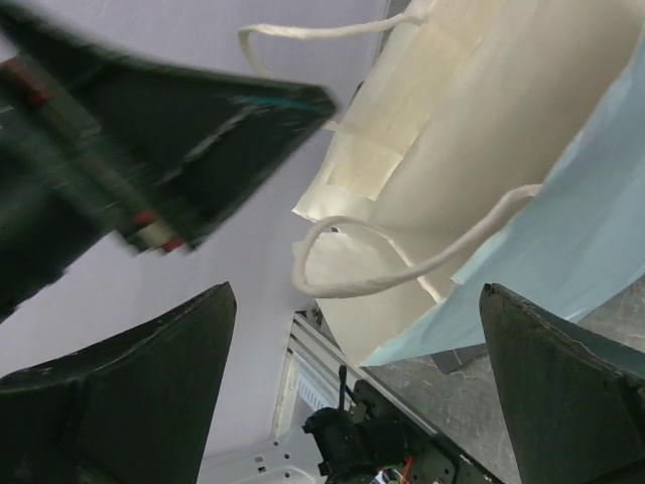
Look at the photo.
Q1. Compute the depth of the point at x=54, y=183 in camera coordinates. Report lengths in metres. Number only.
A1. 0.169

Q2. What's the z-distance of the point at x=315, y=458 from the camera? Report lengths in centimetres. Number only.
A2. 47.9

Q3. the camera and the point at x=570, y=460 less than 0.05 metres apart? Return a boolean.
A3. false

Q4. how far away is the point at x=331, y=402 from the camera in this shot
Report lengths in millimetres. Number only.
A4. 710

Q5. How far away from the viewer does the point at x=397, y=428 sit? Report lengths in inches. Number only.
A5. 21.8

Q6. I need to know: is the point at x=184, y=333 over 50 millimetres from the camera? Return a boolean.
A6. true

